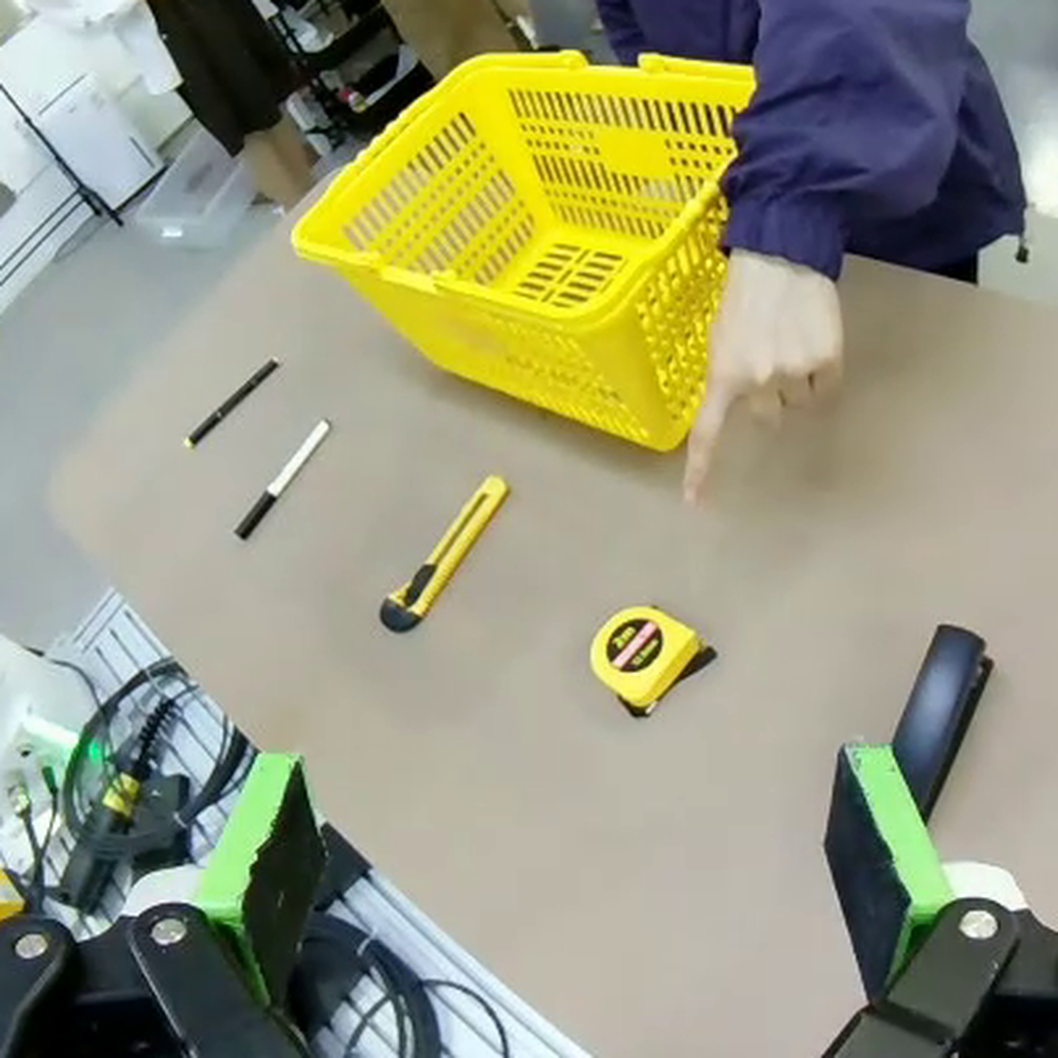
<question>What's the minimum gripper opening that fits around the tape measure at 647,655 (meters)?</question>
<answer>Best guess: 0.063 meters.</answer>
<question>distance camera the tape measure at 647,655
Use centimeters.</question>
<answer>That's 59.8 centimeters.</answer>
